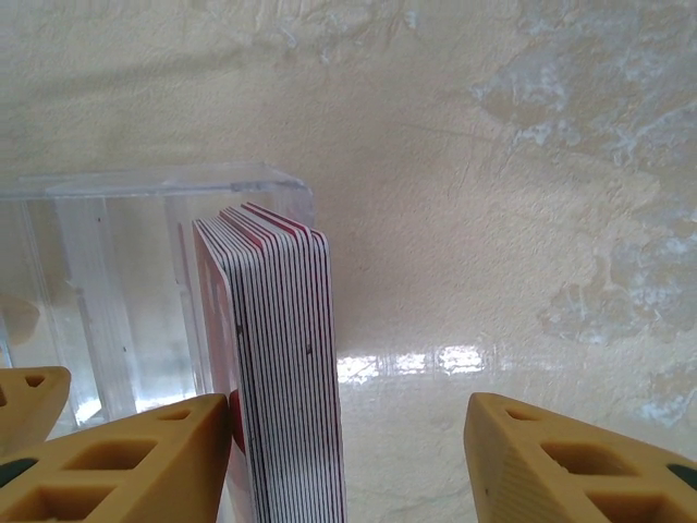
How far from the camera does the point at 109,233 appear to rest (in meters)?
0.161

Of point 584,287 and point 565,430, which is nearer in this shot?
point 565,430

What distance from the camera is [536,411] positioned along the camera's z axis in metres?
0.081

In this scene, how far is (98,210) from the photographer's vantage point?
15.9 centimetres

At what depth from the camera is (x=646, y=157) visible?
14.5 cm

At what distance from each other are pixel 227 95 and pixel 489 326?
12.7cm

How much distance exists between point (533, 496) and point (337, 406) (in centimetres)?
3.6

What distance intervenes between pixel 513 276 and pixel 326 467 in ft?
0.341

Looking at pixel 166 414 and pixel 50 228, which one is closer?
pixel 166 414

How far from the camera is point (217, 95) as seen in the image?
0.146 meters

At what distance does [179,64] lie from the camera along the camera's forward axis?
0.144 m

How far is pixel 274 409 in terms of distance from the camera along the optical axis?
78 millimetres

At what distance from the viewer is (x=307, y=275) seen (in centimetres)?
7.5

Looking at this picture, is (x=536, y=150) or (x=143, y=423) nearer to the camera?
(x=143, y=423)

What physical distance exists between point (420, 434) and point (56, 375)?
134mm

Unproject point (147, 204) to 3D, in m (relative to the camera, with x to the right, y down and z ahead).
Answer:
(-0.073, -0.020, 0.157)

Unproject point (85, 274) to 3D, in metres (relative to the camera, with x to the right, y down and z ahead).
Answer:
(-0.101, 0.006, 0.165)
